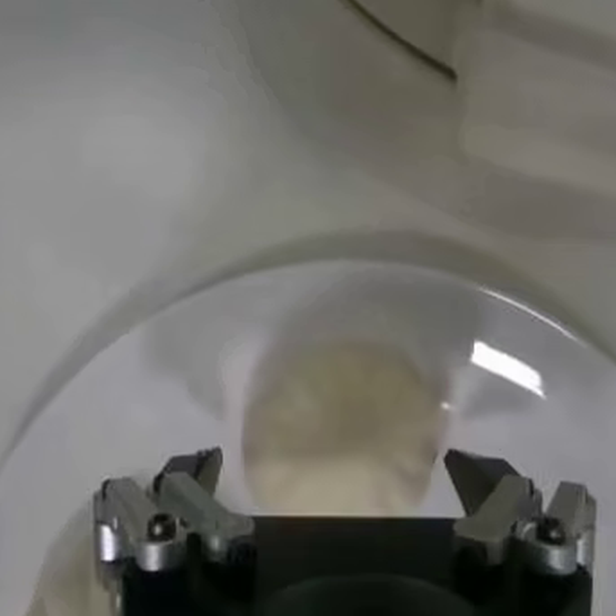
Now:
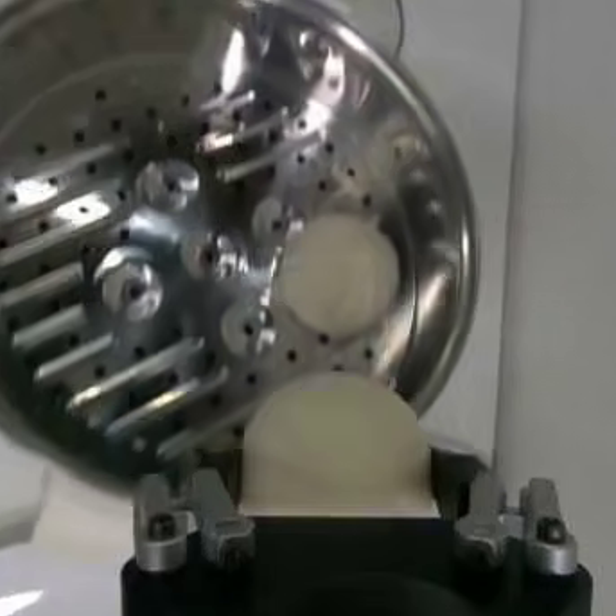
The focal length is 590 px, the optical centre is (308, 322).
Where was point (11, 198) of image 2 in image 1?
out of view
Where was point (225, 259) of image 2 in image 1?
out of view
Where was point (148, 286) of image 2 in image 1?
out of view
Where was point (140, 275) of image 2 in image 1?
out of view
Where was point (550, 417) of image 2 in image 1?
out of view
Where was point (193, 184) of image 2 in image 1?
out of view
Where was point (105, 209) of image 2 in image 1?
out of view
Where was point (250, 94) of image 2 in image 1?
out of view
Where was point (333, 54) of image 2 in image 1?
out of view
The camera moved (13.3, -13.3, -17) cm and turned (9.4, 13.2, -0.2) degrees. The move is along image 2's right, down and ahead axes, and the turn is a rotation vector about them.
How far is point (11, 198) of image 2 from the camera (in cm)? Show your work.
Match in image 1: out of view, so can't triangulate
Estimated depth: about 34.4 cm
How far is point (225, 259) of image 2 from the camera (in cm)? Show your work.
Match in image 1: out of view, so can't triangulate
Estimated depth: about 37.2 cm
